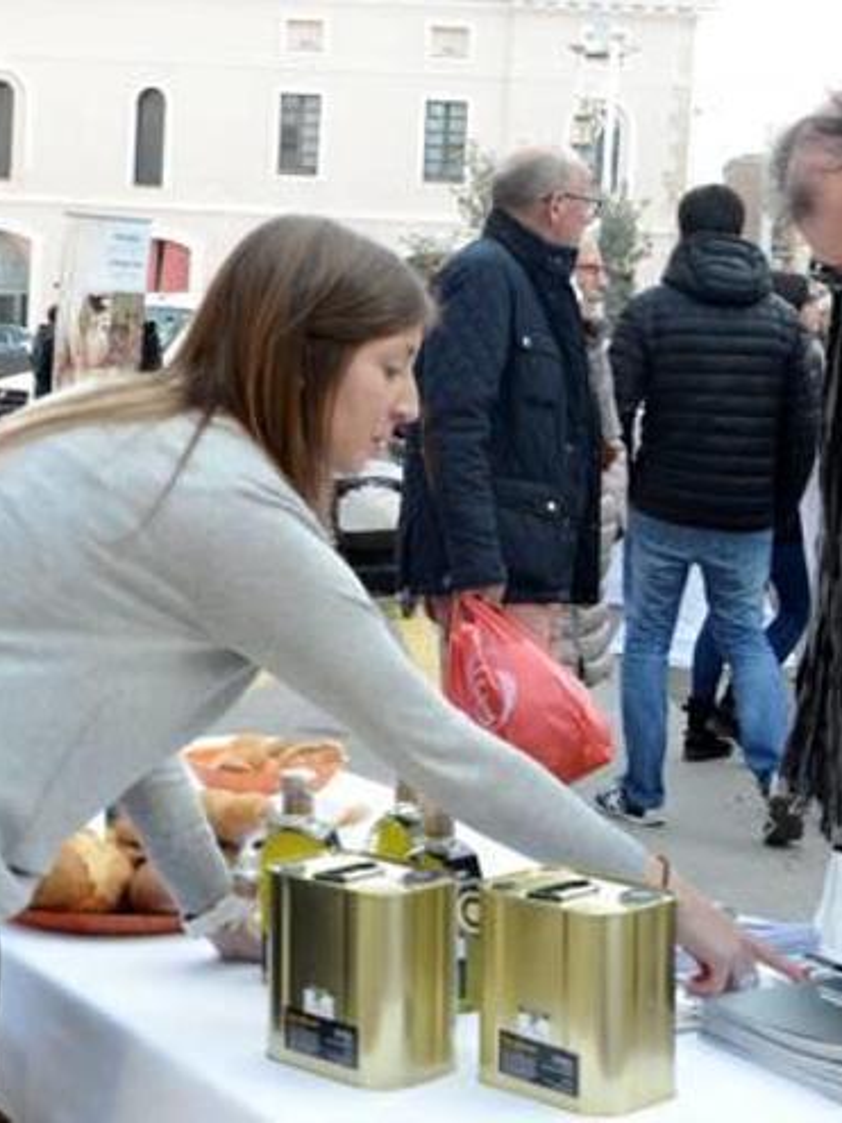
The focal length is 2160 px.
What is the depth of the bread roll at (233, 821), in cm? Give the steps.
Edges: (204, 809), (273, 809)
True size ~ 8.0 cm
Size in pixels = 273 - 204 = 69 px
Depth = focal length * true size / size in pixels = 2160 * 8.0 / 69 = 250.4 cm
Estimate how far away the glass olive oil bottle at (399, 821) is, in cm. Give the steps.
Edges: (413, 791), (378, 856)
True size ~ 7.9 cm
Size in pixels = sqrt((413 - 378)**2 + (856 - 791)**2) = 74 px
Depth = focal length * true size / size in pixels = 2160 * 7.9 / 74 = 230.6 cm
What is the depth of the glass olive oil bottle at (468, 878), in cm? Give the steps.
Edges: (420, 808), (477, 996)
True size ~ 19.8 cm
Size in pixels = sqrt((477 - 420)**2 + (996 - 808)**2) = 196 px
Depth = focal length * true size / size in pixels = 2160 * 19.8 / 196 = 218.2 cm
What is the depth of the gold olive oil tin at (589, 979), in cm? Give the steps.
Edges: (576, 873), (576, 1114)
True size ~ 19.6 cm
Size in pixels = 1114 - 873 = 241 px
Depth = focal length * true size / size in pixels = 2160 * 19.6 / 241 = 175.7 cm
